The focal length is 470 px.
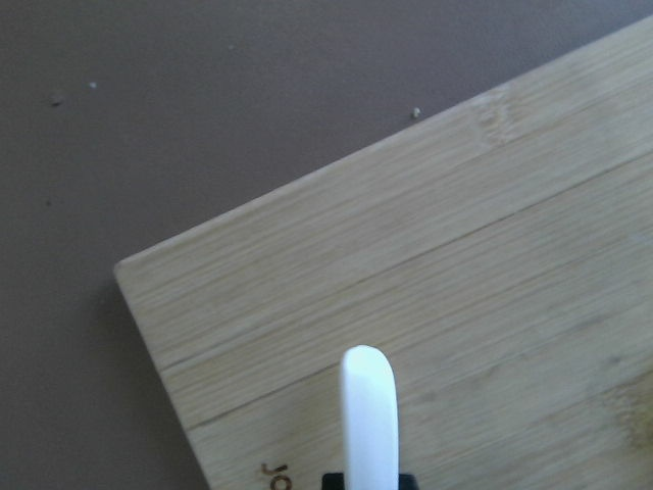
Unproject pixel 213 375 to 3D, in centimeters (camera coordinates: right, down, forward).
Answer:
(-4.0, 4.6, 16.5)

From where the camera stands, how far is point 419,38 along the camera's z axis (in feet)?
0.59

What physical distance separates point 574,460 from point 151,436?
0.15 meters

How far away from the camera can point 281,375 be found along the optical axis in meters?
0.16

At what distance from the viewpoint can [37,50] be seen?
0.18 metres

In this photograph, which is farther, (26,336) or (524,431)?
(26,336)

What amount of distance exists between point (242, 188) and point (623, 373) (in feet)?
0.49

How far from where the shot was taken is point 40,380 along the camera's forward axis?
0.18 m

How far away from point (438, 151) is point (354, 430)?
0.09 metres

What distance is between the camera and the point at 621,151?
0.520 feet

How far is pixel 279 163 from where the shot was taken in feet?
0.59

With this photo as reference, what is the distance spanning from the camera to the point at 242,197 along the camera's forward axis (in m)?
0.18

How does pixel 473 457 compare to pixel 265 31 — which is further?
pixel 265 31

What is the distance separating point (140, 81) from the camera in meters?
0.18

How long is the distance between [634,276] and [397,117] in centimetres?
9.9

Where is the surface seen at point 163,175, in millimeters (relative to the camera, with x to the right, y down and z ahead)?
(-63, -26, 183)

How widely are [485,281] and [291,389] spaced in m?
0.08

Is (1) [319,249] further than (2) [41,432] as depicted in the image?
No

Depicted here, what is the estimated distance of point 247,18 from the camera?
0.18m

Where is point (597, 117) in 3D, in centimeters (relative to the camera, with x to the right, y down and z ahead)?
(9.1, -4.2, 15.9)

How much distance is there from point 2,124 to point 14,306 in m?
0.07
